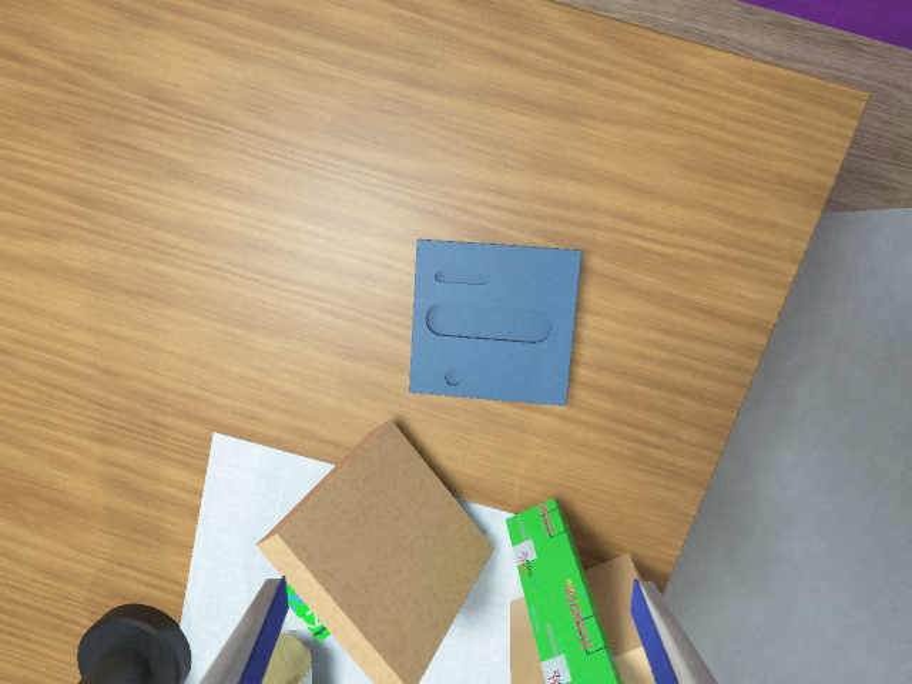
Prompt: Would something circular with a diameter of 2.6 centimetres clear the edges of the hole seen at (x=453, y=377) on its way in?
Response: No.

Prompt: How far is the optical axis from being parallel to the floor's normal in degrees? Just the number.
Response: 12

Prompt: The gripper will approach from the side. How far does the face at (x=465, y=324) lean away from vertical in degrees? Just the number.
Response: 90

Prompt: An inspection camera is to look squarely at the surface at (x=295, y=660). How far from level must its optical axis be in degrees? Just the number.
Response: 0

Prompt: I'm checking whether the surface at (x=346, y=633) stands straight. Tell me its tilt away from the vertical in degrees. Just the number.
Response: 62

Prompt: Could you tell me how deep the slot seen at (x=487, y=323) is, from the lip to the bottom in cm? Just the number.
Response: 0.6

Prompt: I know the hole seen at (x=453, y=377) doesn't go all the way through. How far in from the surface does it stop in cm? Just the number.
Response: 0.4

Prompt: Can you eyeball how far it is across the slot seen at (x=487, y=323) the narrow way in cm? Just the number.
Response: 2.4

